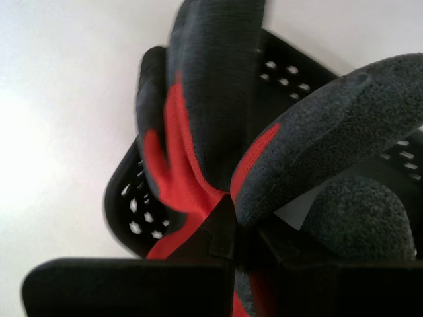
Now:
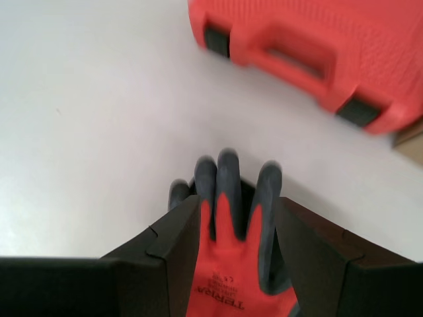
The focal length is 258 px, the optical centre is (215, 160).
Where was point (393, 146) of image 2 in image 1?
out of view
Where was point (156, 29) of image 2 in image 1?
out of view
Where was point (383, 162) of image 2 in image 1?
out of view
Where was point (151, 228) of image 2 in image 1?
on the gripper
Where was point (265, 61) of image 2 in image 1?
out of view
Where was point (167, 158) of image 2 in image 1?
[144, 31]
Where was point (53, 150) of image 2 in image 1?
out of view
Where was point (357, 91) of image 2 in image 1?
out of view
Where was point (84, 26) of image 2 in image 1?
out of view
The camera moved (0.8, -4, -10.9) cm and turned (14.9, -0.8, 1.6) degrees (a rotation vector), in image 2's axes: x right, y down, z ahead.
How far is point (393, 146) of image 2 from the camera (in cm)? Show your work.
In image 1: out of view, so can't triangulate
Estimated depth ≈ 29.0 cm
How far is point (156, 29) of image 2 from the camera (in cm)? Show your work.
In image 1: out of view, so can't triangulate
Estimated depth ≈ 35.7 cm
